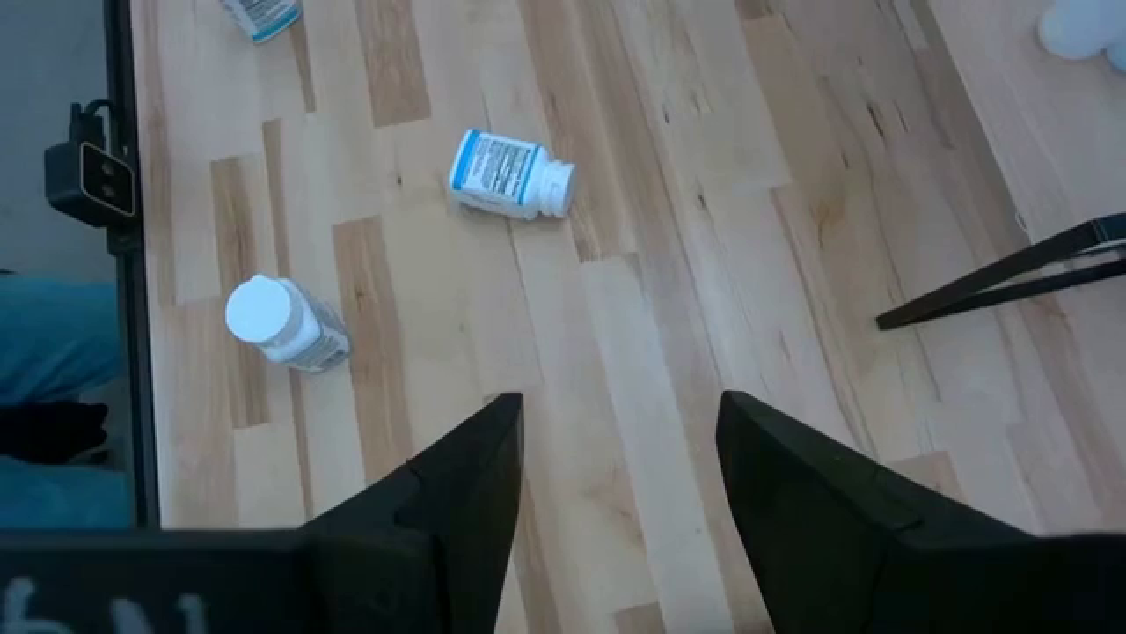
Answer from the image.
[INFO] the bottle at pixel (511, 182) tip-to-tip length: 8.6 cm.
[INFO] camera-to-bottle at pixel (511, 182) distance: 39.7 cm.
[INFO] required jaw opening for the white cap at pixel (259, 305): 3.9 cm.
